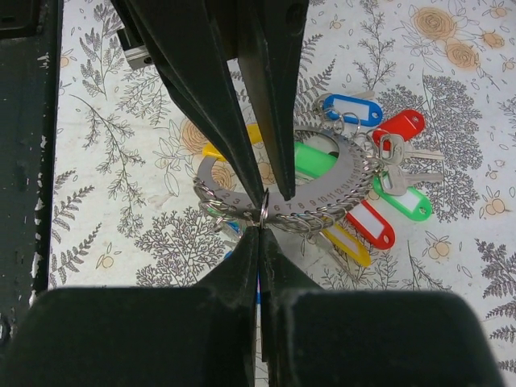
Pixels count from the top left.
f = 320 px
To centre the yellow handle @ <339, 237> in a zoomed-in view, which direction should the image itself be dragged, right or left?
left

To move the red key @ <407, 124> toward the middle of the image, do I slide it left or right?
left

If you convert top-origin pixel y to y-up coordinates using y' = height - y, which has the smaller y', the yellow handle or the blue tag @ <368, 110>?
the yellow handle

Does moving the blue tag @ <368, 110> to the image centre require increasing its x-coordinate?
no

